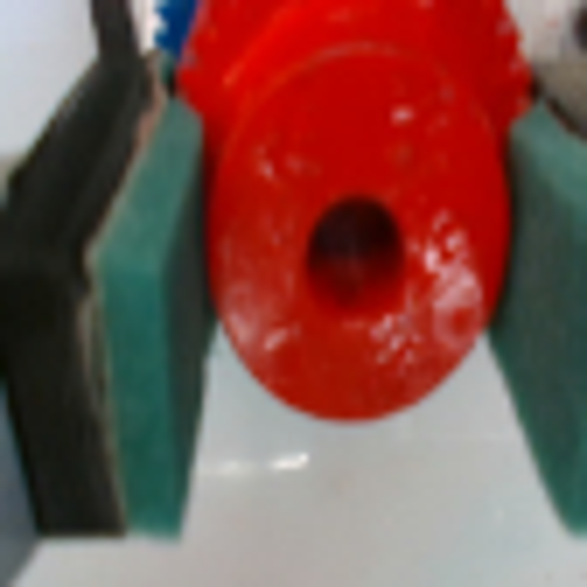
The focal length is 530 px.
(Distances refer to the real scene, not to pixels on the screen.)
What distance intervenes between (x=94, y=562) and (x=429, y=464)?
296 millimetres

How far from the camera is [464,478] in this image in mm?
388

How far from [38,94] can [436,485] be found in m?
0.41

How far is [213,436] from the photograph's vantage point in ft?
1.23

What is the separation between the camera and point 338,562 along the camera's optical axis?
409 mm

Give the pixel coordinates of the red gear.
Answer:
[352,241]

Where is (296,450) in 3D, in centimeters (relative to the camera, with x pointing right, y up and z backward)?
(0.1, -11.5, -37.9)

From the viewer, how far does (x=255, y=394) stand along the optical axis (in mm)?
366

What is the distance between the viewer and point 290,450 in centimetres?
37.9

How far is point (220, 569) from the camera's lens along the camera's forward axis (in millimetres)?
411

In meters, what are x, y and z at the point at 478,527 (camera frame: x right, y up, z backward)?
(0.153, -0.194, -0.401)

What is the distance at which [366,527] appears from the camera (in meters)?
0.40

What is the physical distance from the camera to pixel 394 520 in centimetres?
39.9

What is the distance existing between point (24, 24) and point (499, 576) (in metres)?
0.58

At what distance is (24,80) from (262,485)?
34.2 centimetres
